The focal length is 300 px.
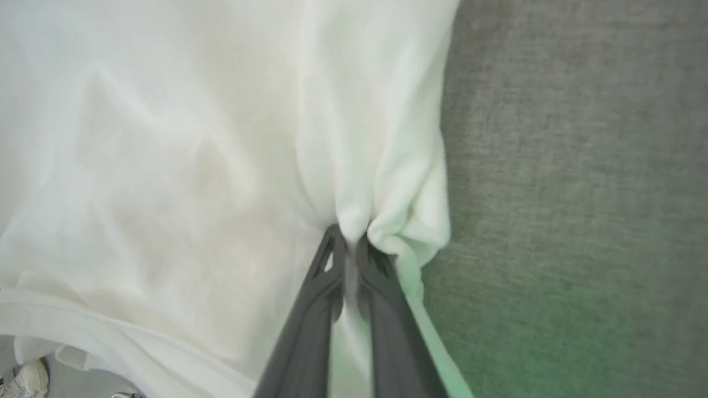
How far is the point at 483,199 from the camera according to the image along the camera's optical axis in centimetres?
7.6

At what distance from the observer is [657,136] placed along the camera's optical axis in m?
0.06

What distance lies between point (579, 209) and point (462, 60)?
46 mm

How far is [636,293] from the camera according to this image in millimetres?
64

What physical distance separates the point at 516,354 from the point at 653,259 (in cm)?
3.8

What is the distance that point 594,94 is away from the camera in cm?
6.5

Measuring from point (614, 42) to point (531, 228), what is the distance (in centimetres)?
4.6

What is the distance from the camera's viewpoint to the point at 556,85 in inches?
2.65

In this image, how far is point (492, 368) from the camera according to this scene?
0.08m

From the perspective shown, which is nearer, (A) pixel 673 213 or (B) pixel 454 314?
(A) pixel 673 213

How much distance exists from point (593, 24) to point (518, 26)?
16mm

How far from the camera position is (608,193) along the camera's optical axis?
65mm

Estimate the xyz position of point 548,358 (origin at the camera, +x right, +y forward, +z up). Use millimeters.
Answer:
(49, 73, -40)

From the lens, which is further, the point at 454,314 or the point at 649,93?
the point at 454,314

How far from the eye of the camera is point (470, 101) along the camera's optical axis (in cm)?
7.6

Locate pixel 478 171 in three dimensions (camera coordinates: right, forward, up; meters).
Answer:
(0.032, 0.076, 0.007)

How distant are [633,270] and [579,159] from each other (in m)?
0.03

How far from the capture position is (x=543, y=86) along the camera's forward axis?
0.07 m

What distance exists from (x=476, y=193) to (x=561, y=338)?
4.1 cm

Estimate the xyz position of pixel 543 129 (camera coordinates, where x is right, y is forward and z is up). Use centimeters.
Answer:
(4.5, 6.9, 1.7)
